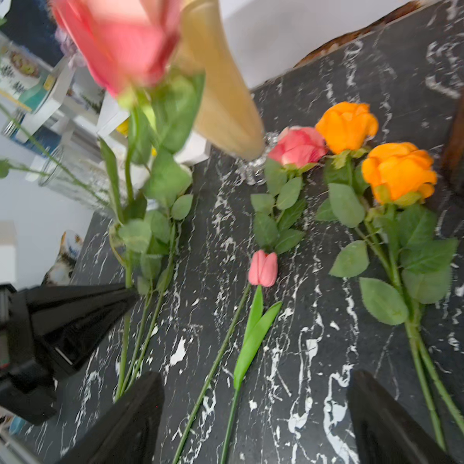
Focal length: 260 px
**How far should the end effector advance along its axis to be level with the pink tulip bud, in mm?**
220

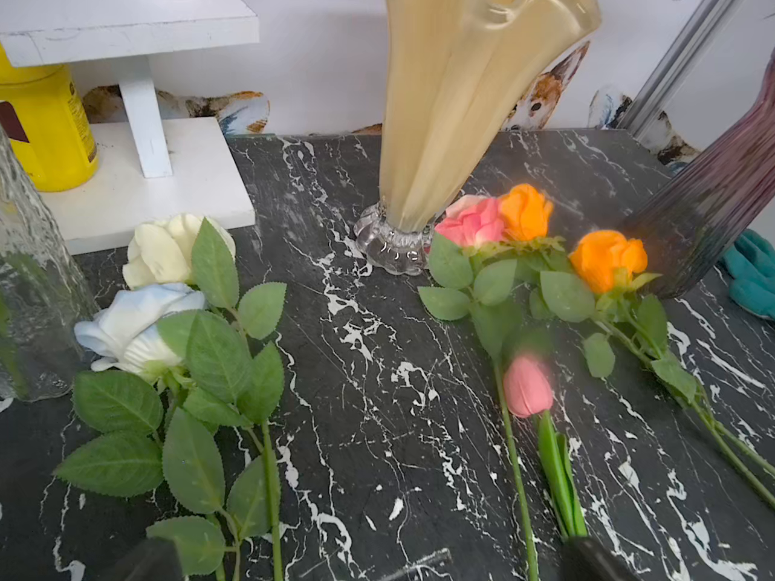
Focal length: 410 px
**How far should the end effector advance along its axis to be level with the pink tulip, in mm?**
202

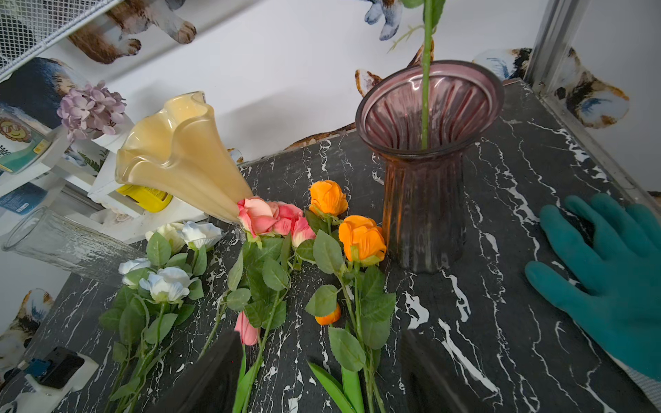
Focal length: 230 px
**How far should the end effector advance along its axis to be level with the purple vase at 421,200, in mm?**
129

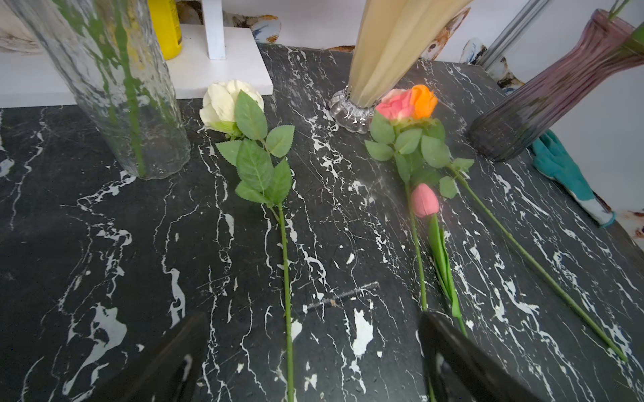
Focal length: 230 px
**How far should the end effector advance along its axis to be level with the white rose, in mm?**
243

